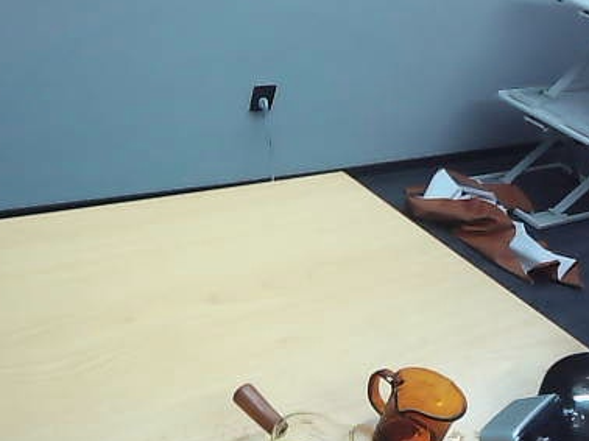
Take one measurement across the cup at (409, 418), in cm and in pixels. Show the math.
True size ~ 6.4 cm
Edge pixels: (378, 421), (464, 413)
Apparent size = sqrt((464 - 378)**2 + (421 - 413)**2) = 86 px
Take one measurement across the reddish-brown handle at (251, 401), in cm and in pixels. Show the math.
True size ~ 3.9 cm
Edge pixels: (238, 388), (274, 424)
Apparent size = sqrt((274 - 238)**2 + (424 - 388)**2) = 51 px
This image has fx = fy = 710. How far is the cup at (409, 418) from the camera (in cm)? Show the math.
Distance = focal length * true size / apparent size = 710 * 6.4 / 86 = 52.8 cm
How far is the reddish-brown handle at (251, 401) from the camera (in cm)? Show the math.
Distance = focal length * true size / apparent size = 710 * 3.9 / 51 = 54.3 cm
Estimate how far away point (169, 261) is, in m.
0.72
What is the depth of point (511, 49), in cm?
284.6
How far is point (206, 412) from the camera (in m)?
0.56
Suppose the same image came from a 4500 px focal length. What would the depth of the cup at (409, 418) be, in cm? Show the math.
Distance = focal length * true size / apparent size = 4500 * 6.4 / 86 = 334.9 cm
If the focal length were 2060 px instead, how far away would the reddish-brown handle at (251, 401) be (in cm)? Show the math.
Distance = focal length * true size / apparent size = 2060 * 3.9 / 51 = 157.5 cm
